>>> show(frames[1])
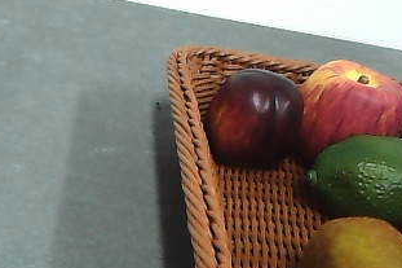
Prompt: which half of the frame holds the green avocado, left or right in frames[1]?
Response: right

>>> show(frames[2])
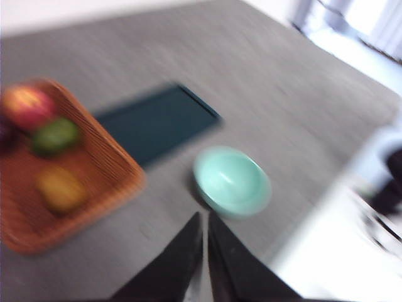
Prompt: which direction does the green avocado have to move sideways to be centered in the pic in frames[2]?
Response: right

